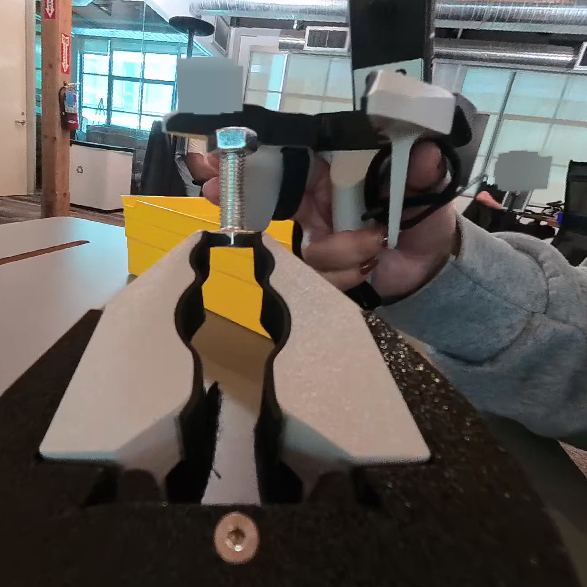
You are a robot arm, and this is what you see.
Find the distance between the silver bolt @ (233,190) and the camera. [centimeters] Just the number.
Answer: 13.3
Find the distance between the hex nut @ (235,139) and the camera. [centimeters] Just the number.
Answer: 12.7
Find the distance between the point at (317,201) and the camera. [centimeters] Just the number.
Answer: 22.9
